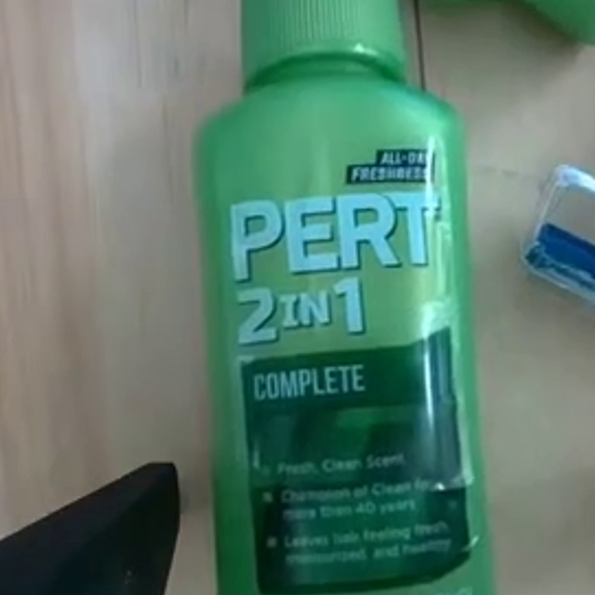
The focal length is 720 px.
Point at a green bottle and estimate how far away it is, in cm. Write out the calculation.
Position in the image: (354, 565)
Endpoints: (210, 361), (473, 349)
Span in the image = sqrt((473 - 210)**2 + (361 - 349)**2) = 263 px
True span ~ 3.2 cm
Distance from the camera = focal length * true span / span in the image = 720 * 3.2 / 263 = 8.8 cm
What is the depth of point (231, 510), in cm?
8.5
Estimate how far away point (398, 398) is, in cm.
8.2
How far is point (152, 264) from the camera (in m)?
0.111
